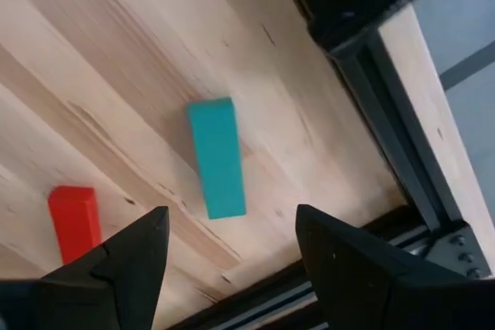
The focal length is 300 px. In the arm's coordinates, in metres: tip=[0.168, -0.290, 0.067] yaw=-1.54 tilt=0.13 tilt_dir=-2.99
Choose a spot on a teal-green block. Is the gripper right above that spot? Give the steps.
Teal-green block: at (213, 120)
Going straight down, the gripper lands at: (225, 148)
Gap right in the picture ≈ -0.007 m
Gap up in the picture ≈ 0.016 m
Picture right, in the arm's axes = (cos(yaw), sin(yaw)) = (cos(-1.54), sin(-1.54)) = (0.031, -1.000)
Picture up, in the arm's axes = (-sin(yaw), cos(yaw)) = (1.000, 0.031)
Move = gap right × picture right + gap up × picture up = -0.007 × (0.031, -1.000) + 0.016 × (1.000, 0.031) = (0.016, 0.007) m
Goal = tip + move = (0.168, -0.290) + (0.016, 0.007) = (0.184, -0.283) m
Length of the move = √(0.016² + 0.007²) = 0.017 m
Lined up (within 0.02 m)? 0.017 < 0.02, so yes
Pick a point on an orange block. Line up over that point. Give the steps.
Orange block: at (72, 200)
Going straight down, the gripper lands at: (225, 148)
Gap right in the picture ≈ -0.091 m
Gap up in the picture ≈ -0.034 m
Picture right, in the arm's axes = (cos(yaw), sin(yaw)) = (cos(-1.54), sin(-1.54)) = (0.031, -1.000)
Picture up, in the arm's axes = (-sin(yaw), cos(yaw)) = (1.000, 0.031)
Move = gap right × picture right + gap up × picture up = -0.091 × (0.031, -1.000) + (-0.034) × (1.000, 0.031) = (-0.037, 0.090) m
Goal = tip + move = (0.168, -0.290) + (-0.037, 0.090) = (0.131, -0.200) m
Length of the move = √((-0.037)² + 0.090²) = 0.097 m
Lined up already (within 0.02 m)? 0.097 ≥ 0.02, so no
